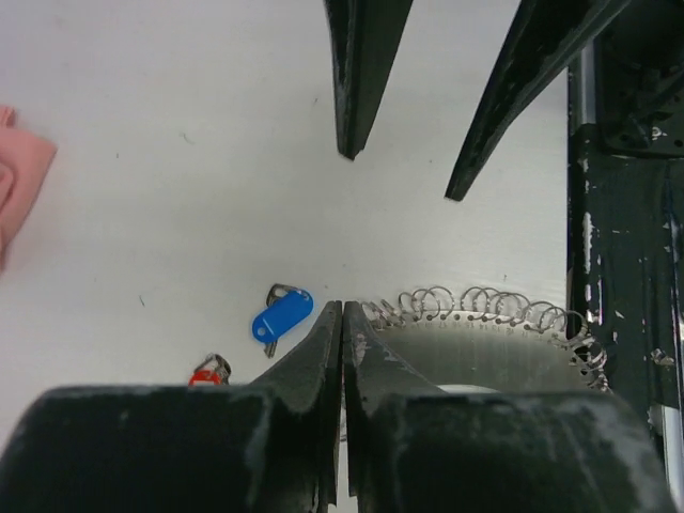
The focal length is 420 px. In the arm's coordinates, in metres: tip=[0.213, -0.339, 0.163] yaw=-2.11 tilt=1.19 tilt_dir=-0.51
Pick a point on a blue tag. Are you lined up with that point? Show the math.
Blue tag: pixel (293, 307)
Spot straight below the gripper: (357, 347)
Gap right in the picture ≈ -0.044 m
Gap up in the picture ≈ 0.027 m
Picture right, in the arm's axes = (cos(yaw), sin(yaw)) = (cos(-2.11), sin(-2.11)) = (-0.513, -0.858)
Picture up, in the arm's axes = (-sin(yaw), cos(yaw)) = (0.858, -0.513)
Move = gap right × picture right + gap up × picture up = -0.044 × (-0.513, -0.858) + 0.027 × (0.858, -0.513) = (0.046, 0.024) m
New position = tip + move = (0.213, -0.339) + (0.046, 0.024) = (0.259, -0.315) m
Length of the move = √(0.046² + 0.024²) = 0.052 m
Lined up (within 0.02 m)? 0.052 ≥ 0.02, so no
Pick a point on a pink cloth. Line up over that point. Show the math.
Pink cloth: pixel (27, 154)
Spot straight below the gripper: (357, 347)
Gap right in the picture ≈ -0.252 m
Gap up in the picture ≈ 0.145 m
Picture right, in the arm's axes = (cos(yaw), sin(yaw)) = (cos(-2.11), sin(-2.11)) = (-0.513, -0.858)
Picture up, in the arm's axes = (-sin(yaw), cos(yaw)) = (0.858, -0.513)
Move = gap right × picture right + gap up × picture up = -0.252 × (-0.513, -0.858) + 0.145 × (0.858, -0.513) = (0.254, 0.142) m
New position = tip + move = (0.213, -0.339) + (0.254, 0.142) = (0.467, -0.197) m
Length of the move = √(0.254² + 0.142²) = 0.291 m
Lined up before the move (within 0.02 m)? 0.291 ≥ 0.02, so no
